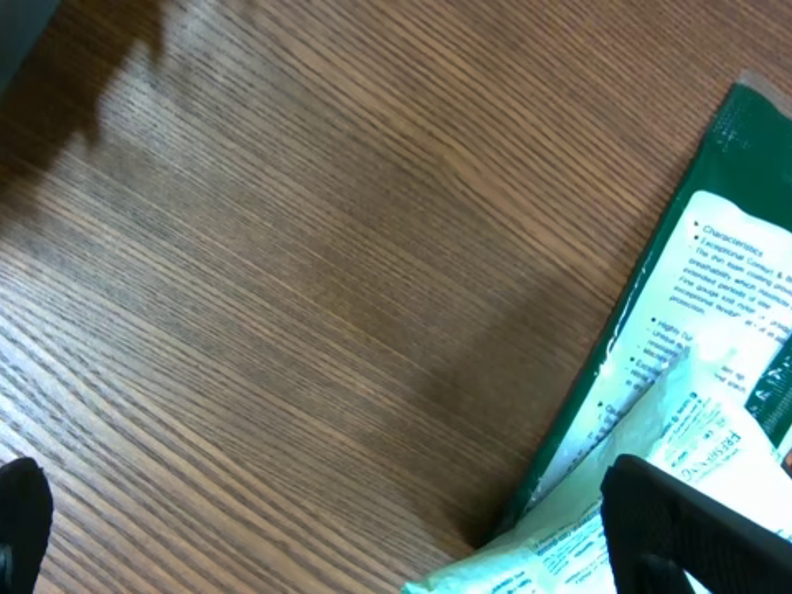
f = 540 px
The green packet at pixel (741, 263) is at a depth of eighteen centimetres.
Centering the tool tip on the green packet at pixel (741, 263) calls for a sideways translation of fourteen centimetres to the right.
